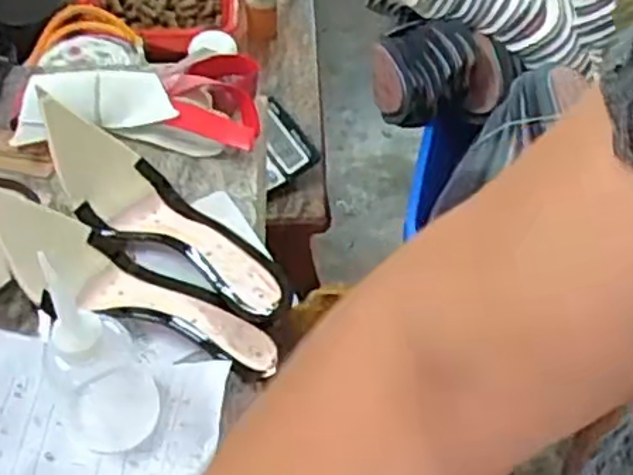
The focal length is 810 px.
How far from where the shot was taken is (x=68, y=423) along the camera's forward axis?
0.567 metres

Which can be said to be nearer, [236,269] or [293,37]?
[236,269]

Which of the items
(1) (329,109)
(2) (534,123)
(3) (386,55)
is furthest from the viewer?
(1) (329,109)

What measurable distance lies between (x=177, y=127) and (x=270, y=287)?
0.184 metres

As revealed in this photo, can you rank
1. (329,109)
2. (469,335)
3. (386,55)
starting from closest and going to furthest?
(469,335)
(386,55)
(329,109)

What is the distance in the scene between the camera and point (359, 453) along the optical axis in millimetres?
285

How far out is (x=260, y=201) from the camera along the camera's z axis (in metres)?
0.689

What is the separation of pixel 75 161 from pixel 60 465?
230 mm

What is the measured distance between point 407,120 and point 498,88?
4.60 inches

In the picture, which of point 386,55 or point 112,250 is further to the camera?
point 386,55

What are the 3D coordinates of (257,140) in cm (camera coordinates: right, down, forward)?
(-5.1, -8.5, 70.8)

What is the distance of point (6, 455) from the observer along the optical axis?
55.5cm

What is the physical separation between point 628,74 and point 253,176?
50.7 centimetres

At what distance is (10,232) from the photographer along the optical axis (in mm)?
569

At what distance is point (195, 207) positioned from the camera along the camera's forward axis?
2.250 ft

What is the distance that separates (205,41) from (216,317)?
0.607 meters

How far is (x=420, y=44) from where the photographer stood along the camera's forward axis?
36.80 inches

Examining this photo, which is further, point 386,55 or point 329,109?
point 329,109

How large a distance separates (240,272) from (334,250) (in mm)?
917

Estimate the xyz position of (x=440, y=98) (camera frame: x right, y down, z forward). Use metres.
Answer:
(0.141, -0.159, 0.917)

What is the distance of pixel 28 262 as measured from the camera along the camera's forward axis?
1.894 ft

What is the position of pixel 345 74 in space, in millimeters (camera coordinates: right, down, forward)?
(66, -372, 1839)

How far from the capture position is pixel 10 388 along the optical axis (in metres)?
0.575
